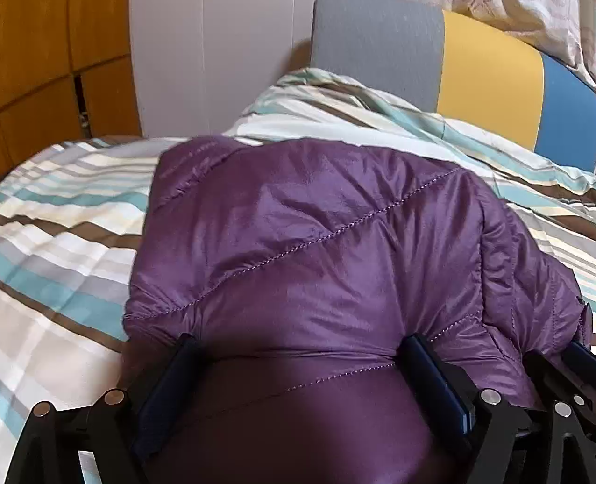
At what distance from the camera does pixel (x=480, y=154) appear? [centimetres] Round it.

66 cm

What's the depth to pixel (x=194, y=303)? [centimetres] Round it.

11 cm

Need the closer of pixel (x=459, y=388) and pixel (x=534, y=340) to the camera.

Pixel (x=459, y=388)

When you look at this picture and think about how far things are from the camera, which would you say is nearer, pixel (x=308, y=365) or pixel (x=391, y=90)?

Pixel (x=308, y=365)

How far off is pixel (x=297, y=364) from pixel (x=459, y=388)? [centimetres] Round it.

6 cm

